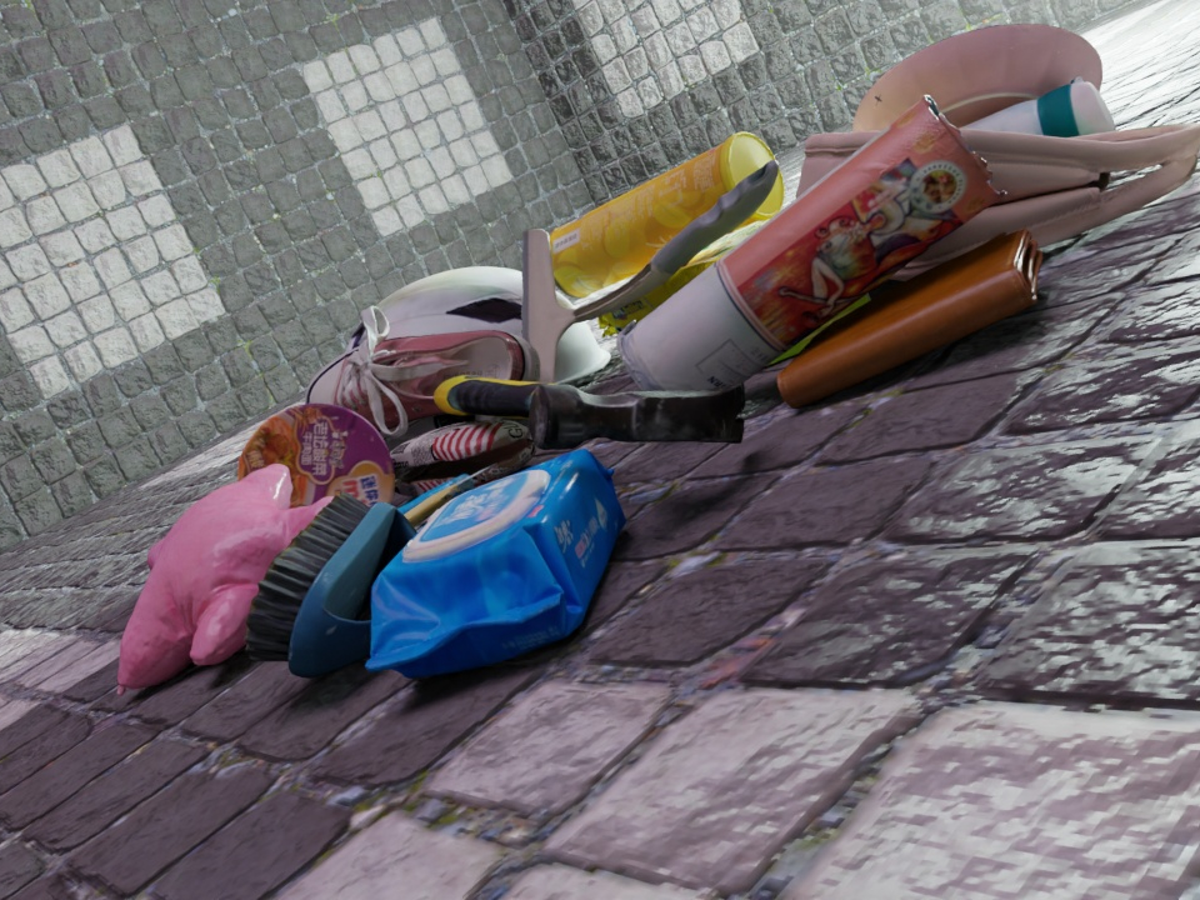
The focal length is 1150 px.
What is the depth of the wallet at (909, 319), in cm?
62.1
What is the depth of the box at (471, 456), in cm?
83.2
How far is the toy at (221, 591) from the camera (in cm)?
72.8
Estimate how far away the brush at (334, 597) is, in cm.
57.9
